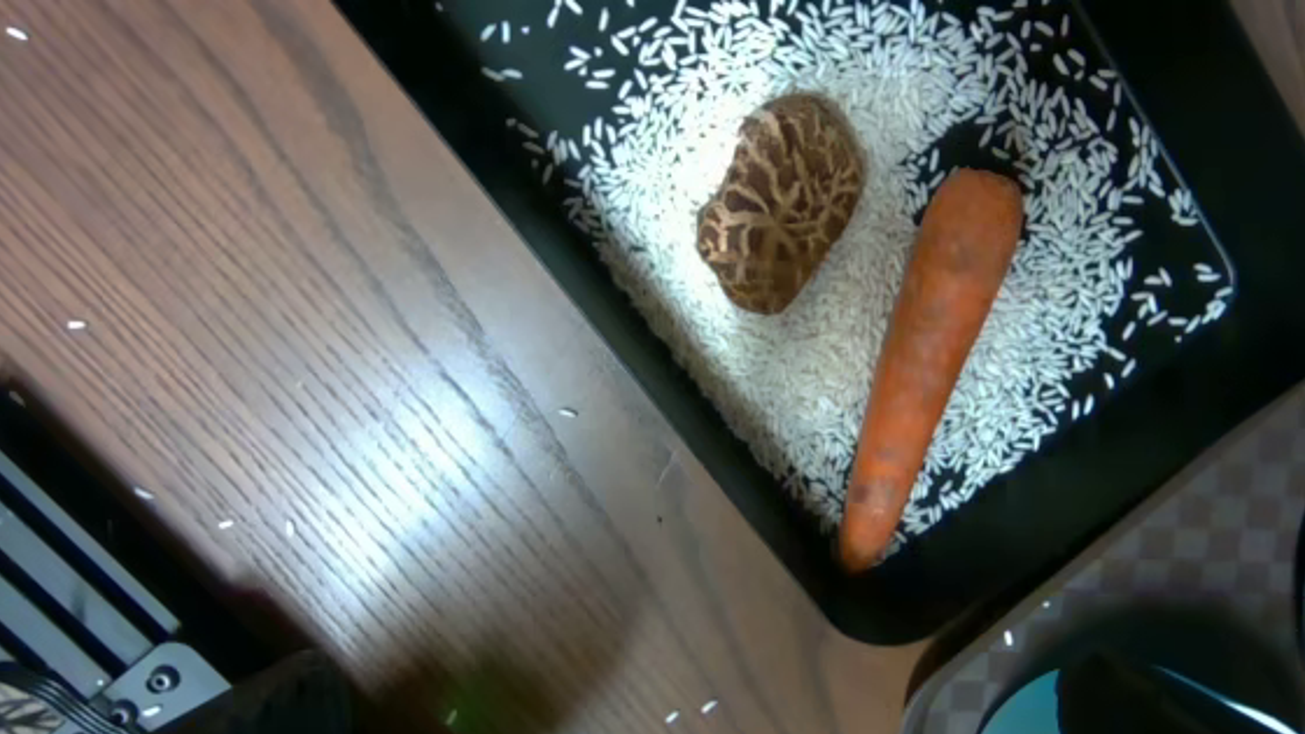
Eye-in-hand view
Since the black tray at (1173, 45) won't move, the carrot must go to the right in the image to meet it.
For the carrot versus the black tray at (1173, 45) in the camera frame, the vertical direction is down.
